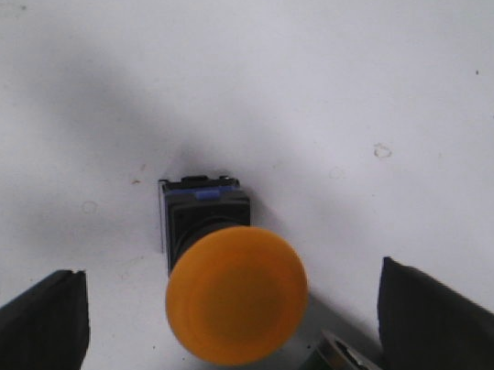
Can you estimate how wide the yellow button at (237, 293) actually is? I need it in cm. about 4 centimeters
